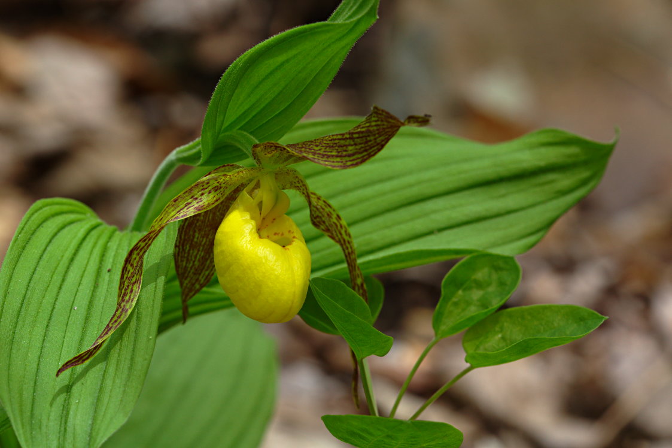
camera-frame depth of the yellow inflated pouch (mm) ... 225
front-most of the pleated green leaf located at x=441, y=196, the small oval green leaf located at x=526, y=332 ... small oval green leaf
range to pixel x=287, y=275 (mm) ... 223
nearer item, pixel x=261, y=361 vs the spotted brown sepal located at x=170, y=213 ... spotted brown sepal located at x=170, y=213
